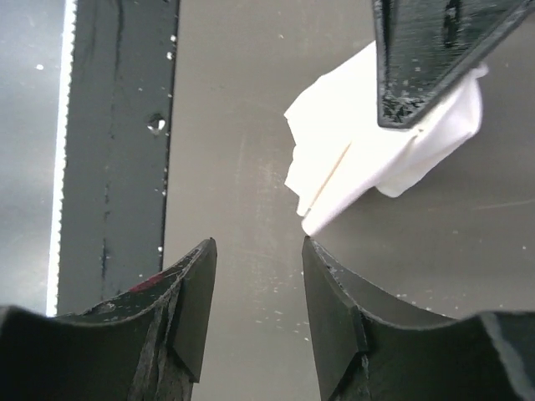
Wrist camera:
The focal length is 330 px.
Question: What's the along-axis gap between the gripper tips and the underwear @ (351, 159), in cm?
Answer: 2.7 cm

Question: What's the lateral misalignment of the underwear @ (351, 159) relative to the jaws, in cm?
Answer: 4.1 cm right

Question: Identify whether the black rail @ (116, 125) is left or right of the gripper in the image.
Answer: left

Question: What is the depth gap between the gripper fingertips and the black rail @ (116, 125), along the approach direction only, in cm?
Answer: 18.7 cm

